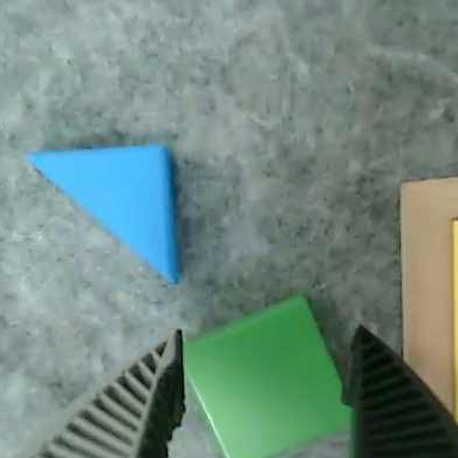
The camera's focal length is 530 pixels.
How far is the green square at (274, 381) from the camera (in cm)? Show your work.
Physical span ~ 3.2 cm
Endpoints: (205, 411), (329, 358)
Apparent span = sqrt((329 - 205)**2 + (411 - 358)**2) = 135 px
Distance from the camera = focal length * physical span / apparent span = 530 * 3.2 / 135 = 12.6 cm
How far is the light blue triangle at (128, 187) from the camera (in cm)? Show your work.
Physical span ~ 2.2 cm
Endpoints: (99, 222), (163, 146)
Apparent span = sqrt((163 - 99)**2 + (222 - 146)**2) = 99 px
Distance from the camera = focal length * physical span / apparent span = 530 * 2.2 / 99 = 11.8 cm
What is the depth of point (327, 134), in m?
0.121
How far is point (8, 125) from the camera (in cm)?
12.3
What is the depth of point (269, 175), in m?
0.123
